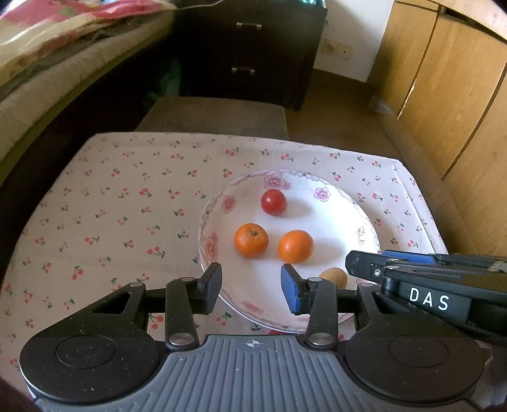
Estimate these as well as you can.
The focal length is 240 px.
Operator: teleop here, will the plain orange at (295, 246) fit between the pads at 0.01 m open? (yes/no)
Robot: no
Operator: Would a ruler show the stem-up orange at (251, 240) as wider than 0.02 m? (yes/no)
Robot: yes
Operator: Which is further into the scene, the plain orange at (295, 246) or the cherry-print cloth?
Robot: cherry-print cloth
Operator: Teleop here, how wide is the red tomato so I can set the jaws? Use meters.
Robot: 0.029
Operator: What's the range from the camera to the red tomato? Use meters.
Robot: 0.252
